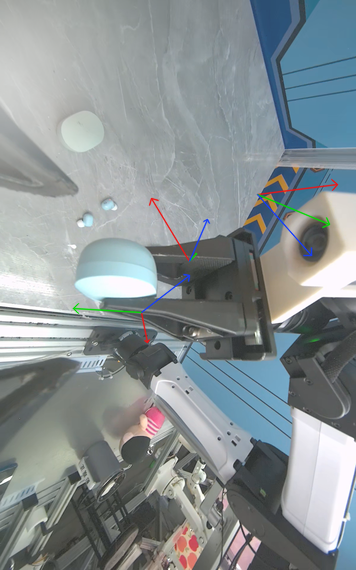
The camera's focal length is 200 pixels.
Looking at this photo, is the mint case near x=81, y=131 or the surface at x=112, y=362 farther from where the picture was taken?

the surface at x=112, y=362

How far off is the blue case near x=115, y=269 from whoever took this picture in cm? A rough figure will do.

about 10 cm

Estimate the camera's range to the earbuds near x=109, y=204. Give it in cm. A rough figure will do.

about 35 cm

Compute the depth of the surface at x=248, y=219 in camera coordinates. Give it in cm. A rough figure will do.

about 78 cm

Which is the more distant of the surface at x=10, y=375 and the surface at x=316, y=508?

the surface at x=316, y=508

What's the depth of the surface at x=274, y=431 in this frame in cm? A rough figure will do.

about 57 cm

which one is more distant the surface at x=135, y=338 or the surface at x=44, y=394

the surface at x=135, y=338

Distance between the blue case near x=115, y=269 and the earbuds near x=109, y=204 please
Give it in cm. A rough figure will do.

about 30 cm

